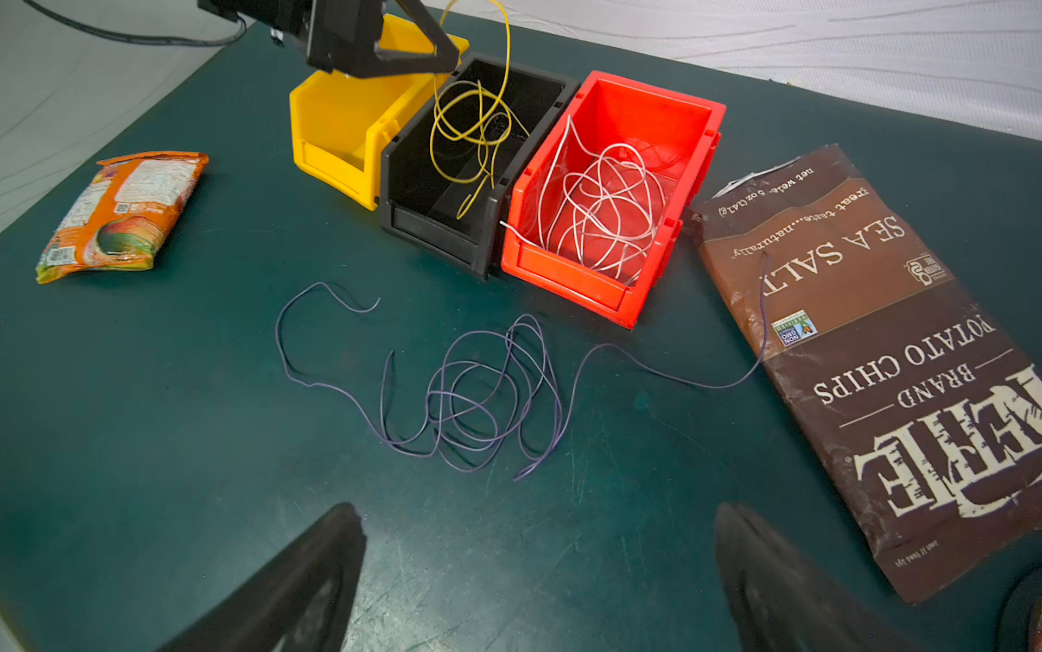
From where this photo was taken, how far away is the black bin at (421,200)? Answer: The camera is separated from the black bin at (421,200) by 37 centimeters.
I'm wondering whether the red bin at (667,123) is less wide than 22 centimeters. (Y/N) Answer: Y.
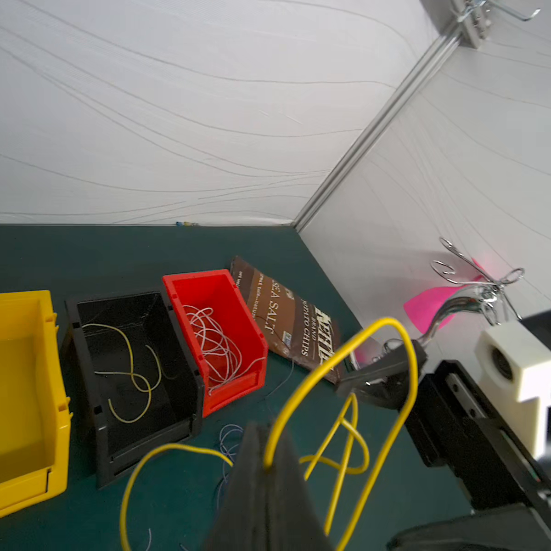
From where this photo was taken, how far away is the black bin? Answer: The camera is separated from the black bin by 44 centimeters.
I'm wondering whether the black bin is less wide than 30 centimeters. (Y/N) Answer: Y.
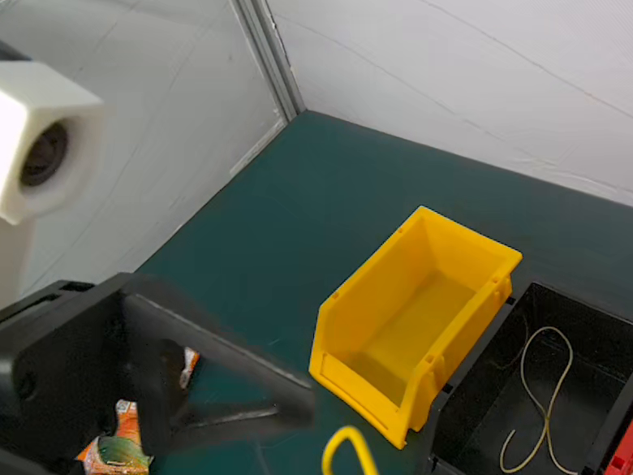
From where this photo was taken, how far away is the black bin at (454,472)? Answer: The camera is separated from the black bin at (454,472) by 41 centimeters.
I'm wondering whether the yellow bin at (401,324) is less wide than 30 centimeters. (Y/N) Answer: Y.
